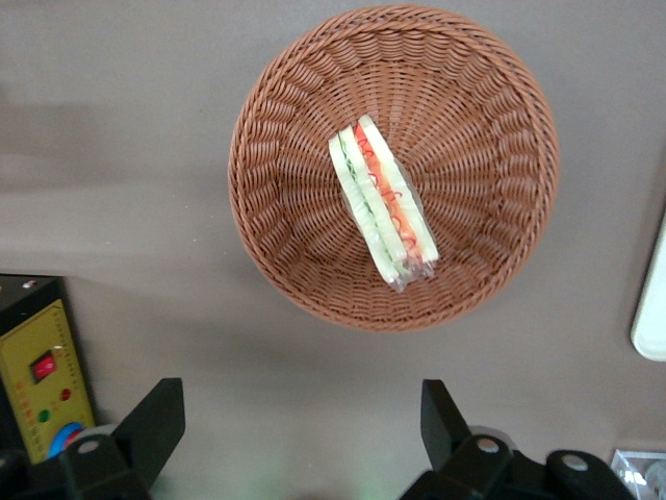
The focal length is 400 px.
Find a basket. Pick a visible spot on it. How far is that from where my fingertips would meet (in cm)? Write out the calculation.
Where the fingertips would meet: pixel (305, 384), depth ~ 16.3 cm
Basket: pixel (459, 109), depth ~ 36.9 cm
Ahead = object depth - fingertip depth = 36.9 - 16.3 = 20.6 cm
Right of the fingertips ~ 12.6 cm
Down from the fingertips ~ -18.6 cm
Total distance = sqrt(ahead**2 + right**2 + down**2) = sqrt(20.6**2 + 12.6**2 + (-18.6)**2) = 30.5 cm
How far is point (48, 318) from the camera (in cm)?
45.5
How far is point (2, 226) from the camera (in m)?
0.464
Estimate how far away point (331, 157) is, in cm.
36.4
